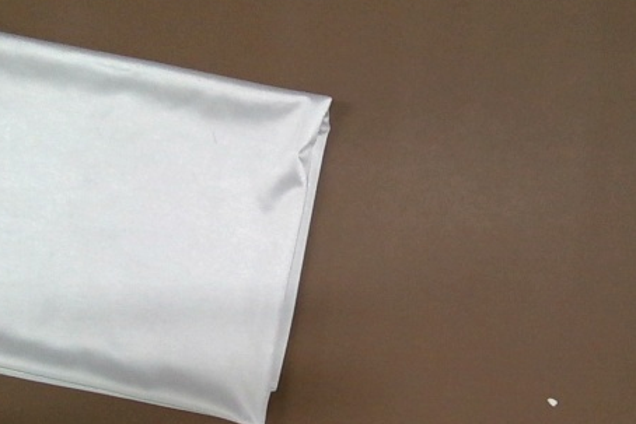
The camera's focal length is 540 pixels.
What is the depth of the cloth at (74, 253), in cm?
56.1
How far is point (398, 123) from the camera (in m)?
0.55
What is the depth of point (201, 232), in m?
0.56
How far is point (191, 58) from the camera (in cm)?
54.7
